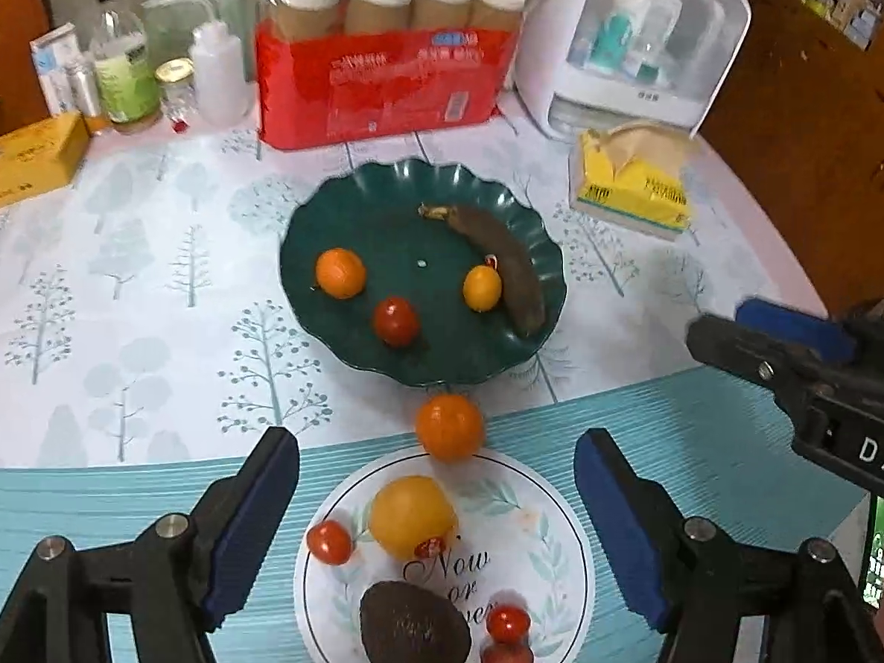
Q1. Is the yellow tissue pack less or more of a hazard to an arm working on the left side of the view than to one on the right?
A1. less

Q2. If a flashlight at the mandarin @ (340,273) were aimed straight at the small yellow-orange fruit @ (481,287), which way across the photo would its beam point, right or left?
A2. right

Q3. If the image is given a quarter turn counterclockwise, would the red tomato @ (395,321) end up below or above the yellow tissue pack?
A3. below

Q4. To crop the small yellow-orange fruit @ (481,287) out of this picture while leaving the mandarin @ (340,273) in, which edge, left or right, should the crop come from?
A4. right

